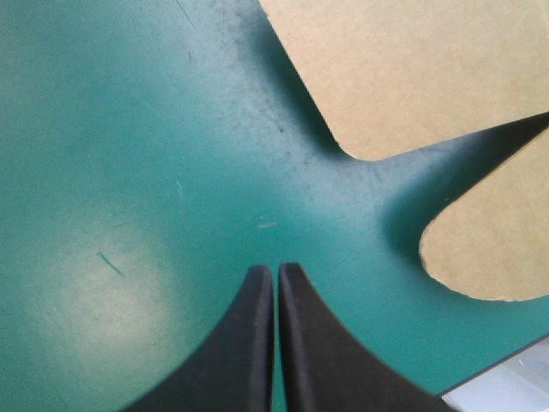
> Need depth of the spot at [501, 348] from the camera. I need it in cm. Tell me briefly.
Somewhere near 23.1 centimeters.
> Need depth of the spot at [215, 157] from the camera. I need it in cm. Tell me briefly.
Somewhere near 22.5 centimeters.
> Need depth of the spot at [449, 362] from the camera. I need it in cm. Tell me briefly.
Somewhere near 23.0 centimeters.
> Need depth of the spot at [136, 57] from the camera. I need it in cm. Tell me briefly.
Somewhere near 22.3 centimeters.
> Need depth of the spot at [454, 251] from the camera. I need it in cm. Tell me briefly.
Somewhere near 21.2 centimeters.
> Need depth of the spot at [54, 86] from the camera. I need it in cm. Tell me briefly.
Somewhere near 22.3 centimeters.
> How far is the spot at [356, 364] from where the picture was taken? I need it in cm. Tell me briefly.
Close to 7.0 centimeters.
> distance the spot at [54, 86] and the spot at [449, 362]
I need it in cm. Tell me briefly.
Roughly 25.5 centimeters.
